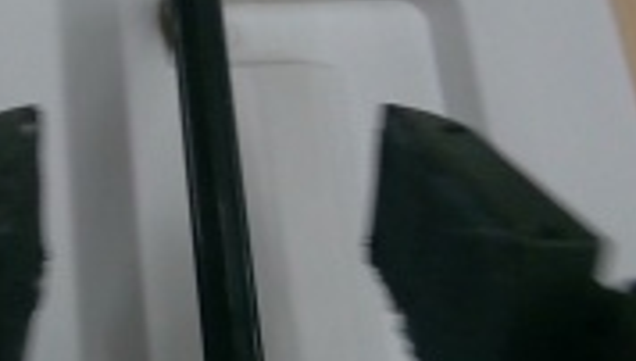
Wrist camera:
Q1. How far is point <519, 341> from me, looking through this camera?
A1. About 3.1 in

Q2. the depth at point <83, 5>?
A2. About 5.6 in

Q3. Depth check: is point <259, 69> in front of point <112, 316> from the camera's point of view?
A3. No

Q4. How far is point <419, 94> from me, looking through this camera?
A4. About 6.5 in

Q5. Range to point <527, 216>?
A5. About 3.1 in

